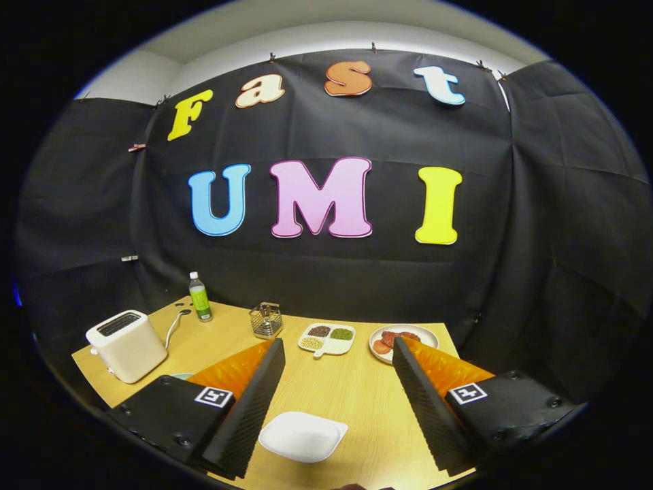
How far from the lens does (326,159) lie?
713 mm

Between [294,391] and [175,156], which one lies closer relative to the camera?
[294,391]

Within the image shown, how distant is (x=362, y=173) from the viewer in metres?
0.696

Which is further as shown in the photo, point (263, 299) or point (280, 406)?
point (263, 299)

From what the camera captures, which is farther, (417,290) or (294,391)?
(417,290)

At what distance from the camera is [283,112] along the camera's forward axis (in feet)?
2.312

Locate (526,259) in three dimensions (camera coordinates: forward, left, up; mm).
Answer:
(584, -744, -52)

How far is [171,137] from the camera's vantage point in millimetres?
818

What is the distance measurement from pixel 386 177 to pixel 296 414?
2.588 feet

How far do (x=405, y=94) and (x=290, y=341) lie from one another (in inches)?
41.91

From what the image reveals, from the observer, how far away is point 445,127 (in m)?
0.617

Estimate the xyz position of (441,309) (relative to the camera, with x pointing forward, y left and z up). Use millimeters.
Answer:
(744, -442, -282)

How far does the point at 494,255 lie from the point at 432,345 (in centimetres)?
47.9

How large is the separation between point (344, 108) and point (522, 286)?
101.5cm

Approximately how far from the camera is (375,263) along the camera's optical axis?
2.462ft

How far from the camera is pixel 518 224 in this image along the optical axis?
604 millimetres

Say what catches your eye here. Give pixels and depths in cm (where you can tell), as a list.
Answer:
- wooden table (341, 395): 37.5 cm
- round plate (428, 339): 53.7 cm
- white dish (303, 436)
- toaster (126, 344)

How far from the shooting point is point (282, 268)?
0.819 m
